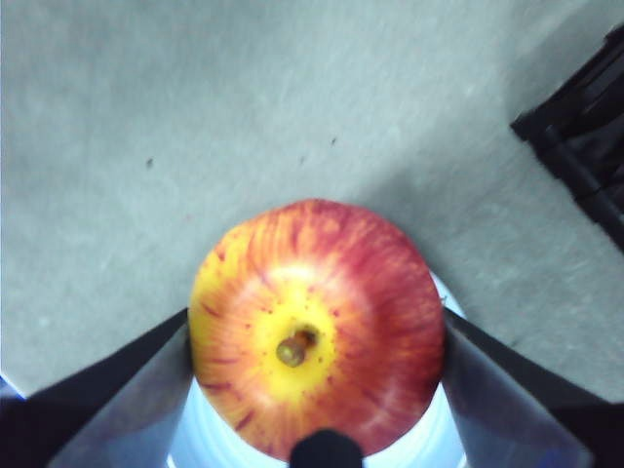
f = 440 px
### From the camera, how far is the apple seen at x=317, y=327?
about 10.4 centimetres

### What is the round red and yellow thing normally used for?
Eating

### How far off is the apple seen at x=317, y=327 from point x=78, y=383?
about 5.0 centimetres

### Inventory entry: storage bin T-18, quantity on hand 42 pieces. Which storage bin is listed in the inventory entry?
T-18

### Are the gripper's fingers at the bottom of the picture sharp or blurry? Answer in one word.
Blurry

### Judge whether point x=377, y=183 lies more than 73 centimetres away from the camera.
no

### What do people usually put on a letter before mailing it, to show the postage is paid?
A postage stamp

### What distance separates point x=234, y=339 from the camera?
about 10.6 centimetres

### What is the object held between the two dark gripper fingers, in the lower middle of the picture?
A red and yellow apple

